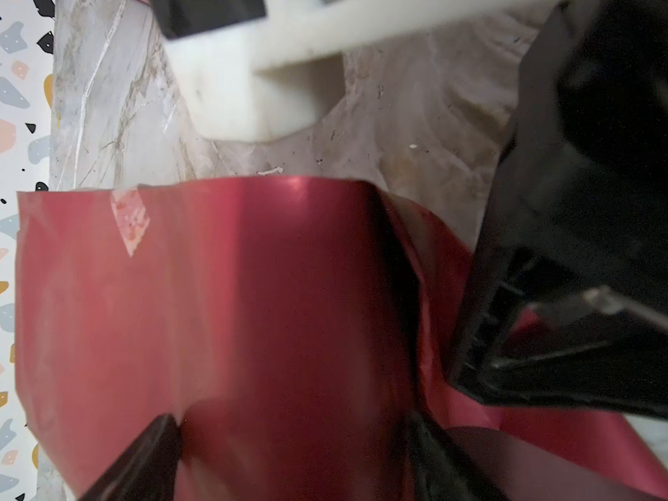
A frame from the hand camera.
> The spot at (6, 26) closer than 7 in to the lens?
No
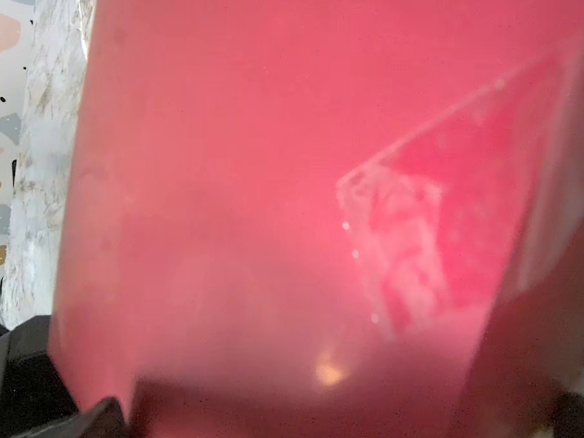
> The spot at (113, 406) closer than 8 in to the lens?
Yes
